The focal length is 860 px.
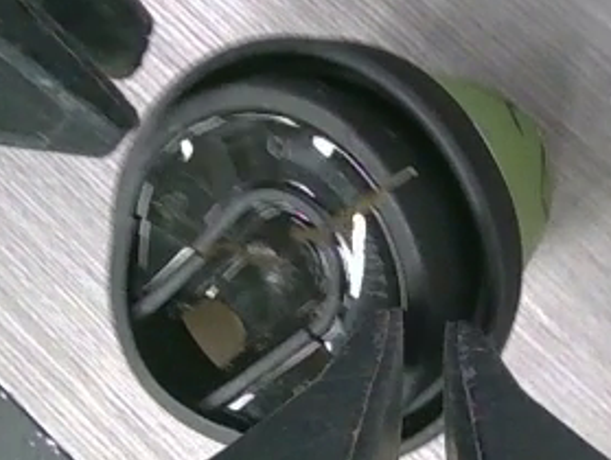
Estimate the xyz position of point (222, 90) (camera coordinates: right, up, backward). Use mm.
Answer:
(-14, 25, -156)

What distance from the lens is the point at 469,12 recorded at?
0.26 metres

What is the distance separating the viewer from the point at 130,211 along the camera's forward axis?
172 mm

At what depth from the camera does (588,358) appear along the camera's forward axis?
0.26 meters

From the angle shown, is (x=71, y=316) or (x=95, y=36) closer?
(x=95, y=36)

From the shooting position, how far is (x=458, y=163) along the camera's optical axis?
0.15 metres

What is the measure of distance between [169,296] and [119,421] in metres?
0.20

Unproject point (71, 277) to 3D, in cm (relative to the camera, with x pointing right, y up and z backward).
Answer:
(-8.9, -1.8, -35.0)

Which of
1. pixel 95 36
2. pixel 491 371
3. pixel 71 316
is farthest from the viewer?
pixel 71 316

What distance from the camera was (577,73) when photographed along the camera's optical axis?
0.25 metres

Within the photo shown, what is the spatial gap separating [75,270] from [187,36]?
4.14 inches

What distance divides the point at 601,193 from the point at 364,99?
12.5 cm

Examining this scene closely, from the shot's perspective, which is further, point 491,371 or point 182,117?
point 182,117

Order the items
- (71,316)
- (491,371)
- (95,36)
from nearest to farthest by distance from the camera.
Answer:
(491,371)
(95,36)
(71,316)

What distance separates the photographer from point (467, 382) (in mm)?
109

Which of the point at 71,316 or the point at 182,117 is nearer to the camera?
the point at 182,117

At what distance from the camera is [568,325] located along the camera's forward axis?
0.26 meters

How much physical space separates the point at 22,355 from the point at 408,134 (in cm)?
26.5

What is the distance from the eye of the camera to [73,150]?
0.498 feet

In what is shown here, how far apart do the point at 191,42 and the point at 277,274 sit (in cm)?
16.4

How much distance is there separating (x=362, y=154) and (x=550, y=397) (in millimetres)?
156

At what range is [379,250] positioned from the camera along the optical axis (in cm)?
14.8

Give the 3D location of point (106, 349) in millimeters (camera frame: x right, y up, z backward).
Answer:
(-76, -47, -350)
